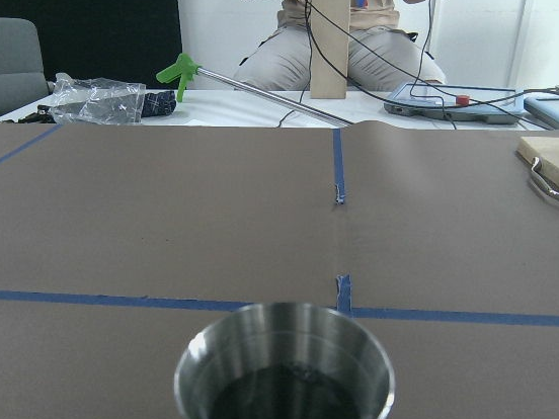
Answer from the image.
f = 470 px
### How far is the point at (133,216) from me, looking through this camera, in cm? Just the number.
43.2

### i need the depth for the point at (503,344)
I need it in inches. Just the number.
10.8

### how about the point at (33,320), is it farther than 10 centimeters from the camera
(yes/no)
yes

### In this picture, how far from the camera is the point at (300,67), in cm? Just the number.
144.2

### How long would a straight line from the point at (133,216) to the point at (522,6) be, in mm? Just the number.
2510

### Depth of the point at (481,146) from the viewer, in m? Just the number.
0.584

